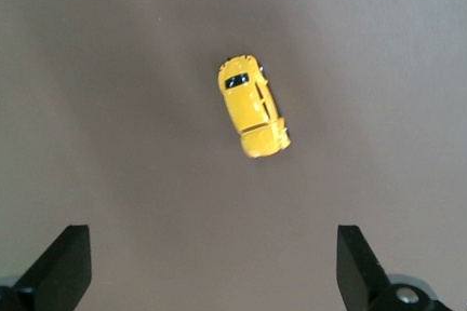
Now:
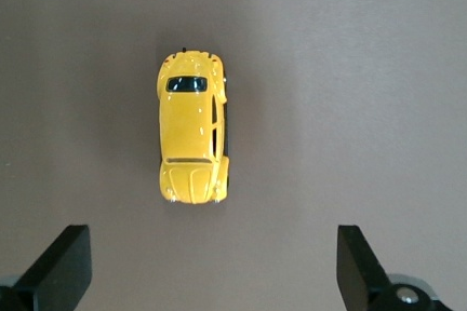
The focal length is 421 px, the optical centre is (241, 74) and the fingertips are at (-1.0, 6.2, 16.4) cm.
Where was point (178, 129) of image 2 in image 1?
[241, 111]
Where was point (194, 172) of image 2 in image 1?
[261, 134]
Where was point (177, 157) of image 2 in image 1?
[246, 127]
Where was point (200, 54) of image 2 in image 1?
[239, 58]
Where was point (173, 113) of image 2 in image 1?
[235, 102]
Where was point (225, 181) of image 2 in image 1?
[285, 134]
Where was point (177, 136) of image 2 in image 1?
[242, 115]
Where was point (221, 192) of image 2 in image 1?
[284, 142]
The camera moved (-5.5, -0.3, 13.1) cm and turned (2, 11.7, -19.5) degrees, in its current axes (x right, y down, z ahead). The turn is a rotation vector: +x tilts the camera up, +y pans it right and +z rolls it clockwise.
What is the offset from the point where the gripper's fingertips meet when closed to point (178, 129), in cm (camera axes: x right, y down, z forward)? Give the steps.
Match in image 1: (241, 111)
Lens distortion: small
Without the rotation = (241, 111) rotated by (-2, -11.7, 19.5) degrees = (140, 110)
Disparity in x = 140 - 178 = -38 px
Pixels from centre = 140 - 241 = -101 px
Depth = (focal length · move right - pixels from centre · move ahead) / disparity = (421 · (-5.5) - (-101) · 13.1) / (-38) = (-2315.5 - (-1323.1)) / (-38) = -992.4 / (-38) = 26.1 cm
Right of the camera = (x - centre x) · depth / focal length = (178 - 241) · 26.1 / 421 = -3.9 cm
Down from the camera = (y - centre y) · depth / focal length = (129 - 74) · 26.1 / 421 = 3.4 cm
From the fingertips = (right, down, depth) - fingertips = (-3.9, 3.4, 26.1) - (-1.0, 6.2, 16.4) = (-2.9, -2.8, 9.7) cm
Would the fingertips close on that exact spot? no
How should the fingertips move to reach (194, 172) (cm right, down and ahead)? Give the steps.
Match in image 1: (261, 134)
Lens distortion: small
Without the rotation = (261, 134) rotated by (-2, -11.7, 19.5) degrees = (152, 139)
Disparity in x = 152 - 194 = -42 px
Pixels from centre = 152 - 241 = -89 px
Depth = (focal length · move right - pixels from centre · move ahead) / disparity = (421 · (-5.5) - (-89) · 13.1) / (-42) = (-2315.5 - (-1165.9)) / (-42) = -1149.6 / (-42) = 27.4 cm
Right of the camera = (x - centre x) · depth / focal length = (194 - 241) · 27.4 / 421 = -3.1 cm
Down from the camera = (y - centre y) · depth / focal length = (172 - 74) · 27.4 / 421 = 6.4 cm
From the fingertips = (right, down, depth) - fingertips = (-3.1, 6.4, 27.4) - (-1.0, 6.2, 16.4) = (-2.1, 0.2, 11.0) cm
Would the fingertips close on that exact spot? no
